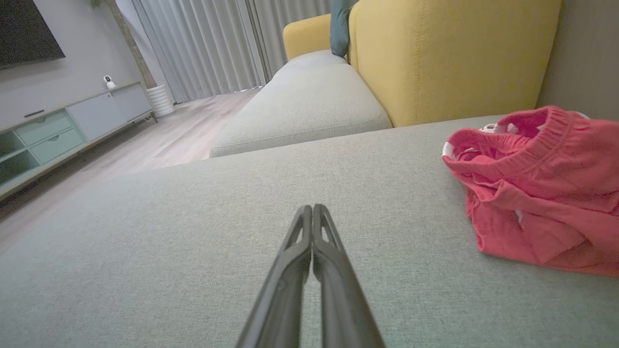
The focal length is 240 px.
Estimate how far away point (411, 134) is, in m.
0.416
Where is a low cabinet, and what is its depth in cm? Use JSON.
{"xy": [58, 130], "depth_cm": 180.9}
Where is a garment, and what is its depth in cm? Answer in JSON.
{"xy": [537, 188], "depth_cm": 16.8}
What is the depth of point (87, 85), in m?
2.402
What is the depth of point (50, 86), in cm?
204.6
